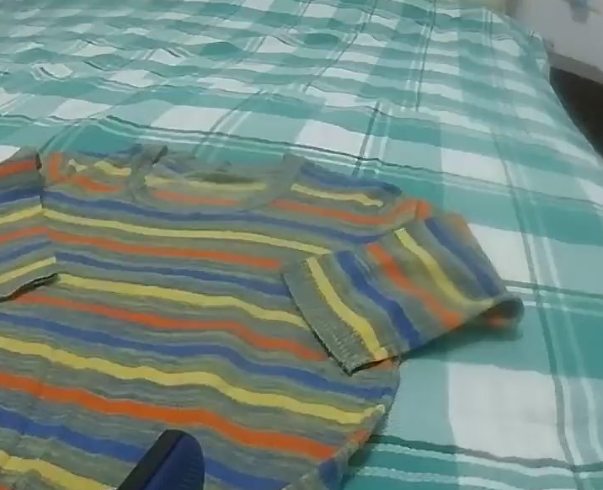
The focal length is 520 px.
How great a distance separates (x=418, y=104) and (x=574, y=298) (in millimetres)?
473

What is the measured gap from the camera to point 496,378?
0.317 metres

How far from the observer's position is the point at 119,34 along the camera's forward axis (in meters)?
1.031

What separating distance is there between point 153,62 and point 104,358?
2.320ft

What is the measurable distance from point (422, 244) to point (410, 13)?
1.134m

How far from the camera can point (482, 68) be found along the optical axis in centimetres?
106.2

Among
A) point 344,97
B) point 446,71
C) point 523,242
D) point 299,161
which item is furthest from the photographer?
point 446,71

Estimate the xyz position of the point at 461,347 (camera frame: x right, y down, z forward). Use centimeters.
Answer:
(10.9, 7.0, 34.0)

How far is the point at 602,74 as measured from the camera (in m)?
1.538

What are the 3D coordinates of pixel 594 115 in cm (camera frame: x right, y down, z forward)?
(91.2, -43.6, 143.7)

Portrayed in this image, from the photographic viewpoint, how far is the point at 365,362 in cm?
32.3

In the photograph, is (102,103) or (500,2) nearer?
(102,103)

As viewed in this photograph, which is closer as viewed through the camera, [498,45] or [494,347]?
[494,347]

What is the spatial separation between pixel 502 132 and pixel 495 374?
0.498m

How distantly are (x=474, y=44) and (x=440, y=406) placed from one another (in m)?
1.160

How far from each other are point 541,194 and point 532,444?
34.2 cm

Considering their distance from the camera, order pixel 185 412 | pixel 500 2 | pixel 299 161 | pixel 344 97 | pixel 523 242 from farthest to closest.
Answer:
1. pixel 500 2
2. pixel 344 97
3. pixel 299 161
4. pixel 523 242
5. pixel 185 412

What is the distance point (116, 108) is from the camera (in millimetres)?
646

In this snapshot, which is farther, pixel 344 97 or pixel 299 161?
pixel 344 97

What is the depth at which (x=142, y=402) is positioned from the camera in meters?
0.283

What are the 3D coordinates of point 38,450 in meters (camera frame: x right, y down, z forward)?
(-0.152, 0.107, 0.246)

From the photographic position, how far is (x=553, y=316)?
36.9 centimetres

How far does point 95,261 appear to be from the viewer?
0.386 meters
